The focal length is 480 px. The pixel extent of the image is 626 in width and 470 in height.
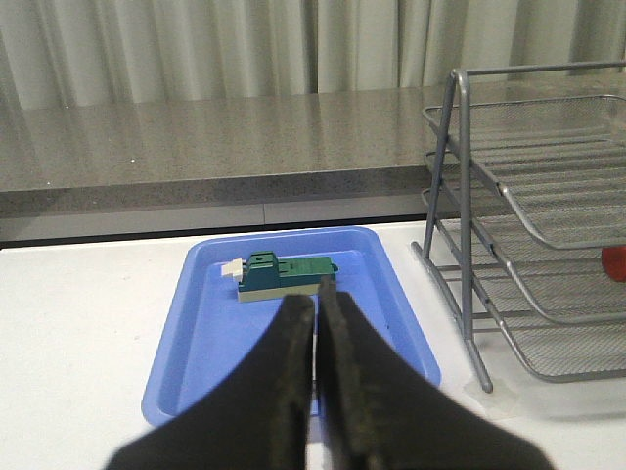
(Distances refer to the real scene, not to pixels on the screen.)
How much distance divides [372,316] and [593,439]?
0.23m

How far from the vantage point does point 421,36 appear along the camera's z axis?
120.4 cm

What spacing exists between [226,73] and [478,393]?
1.03 metres

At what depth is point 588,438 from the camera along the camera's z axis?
0.39 metres

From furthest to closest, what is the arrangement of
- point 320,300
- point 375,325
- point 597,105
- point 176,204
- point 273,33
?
point 273,33 → point 176,204 → point 597,105 → point 375,325 → point 320,300

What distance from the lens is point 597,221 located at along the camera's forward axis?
0.40 m

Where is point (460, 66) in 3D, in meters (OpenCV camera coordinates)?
(0.396, -0.399, 1.307)

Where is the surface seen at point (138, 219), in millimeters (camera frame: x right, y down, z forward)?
(-271, 10, 745)

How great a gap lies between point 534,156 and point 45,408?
1.863ft

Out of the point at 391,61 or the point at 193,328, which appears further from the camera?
the point at 391,61

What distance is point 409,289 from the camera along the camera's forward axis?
59.4 centimetres

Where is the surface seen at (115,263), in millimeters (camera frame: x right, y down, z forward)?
(-282, 72, 687)

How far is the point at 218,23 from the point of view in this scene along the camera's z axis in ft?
3.91

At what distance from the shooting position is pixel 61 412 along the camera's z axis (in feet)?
1.47

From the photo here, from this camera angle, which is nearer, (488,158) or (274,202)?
(488,158)

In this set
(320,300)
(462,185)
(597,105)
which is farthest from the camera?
(597,105)

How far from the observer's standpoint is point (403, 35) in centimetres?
121.7

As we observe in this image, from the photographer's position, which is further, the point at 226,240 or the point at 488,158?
the point at 226,240

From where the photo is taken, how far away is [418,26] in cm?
118.8

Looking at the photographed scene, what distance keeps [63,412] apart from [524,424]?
0.41 meters

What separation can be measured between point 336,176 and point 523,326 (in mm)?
335

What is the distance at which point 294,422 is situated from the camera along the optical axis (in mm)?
72

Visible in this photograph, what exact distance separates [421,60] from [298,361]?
1.26 metres
